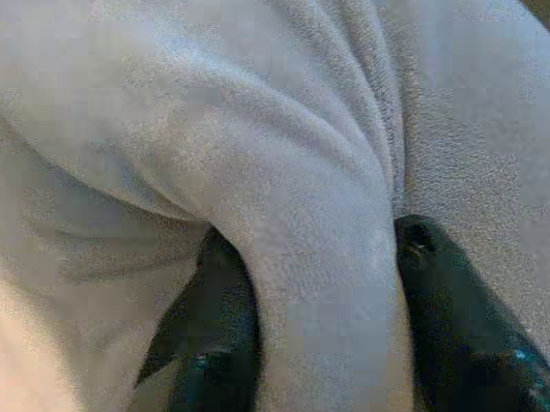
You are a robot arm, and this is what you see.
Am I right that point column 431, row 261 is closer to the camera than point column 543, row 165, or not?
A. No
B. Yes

B

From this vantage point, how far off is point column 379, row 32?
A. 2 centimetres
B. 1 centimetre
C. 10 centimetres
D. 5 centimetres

C

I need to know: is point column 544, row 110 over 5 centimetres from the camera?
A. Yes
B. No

A

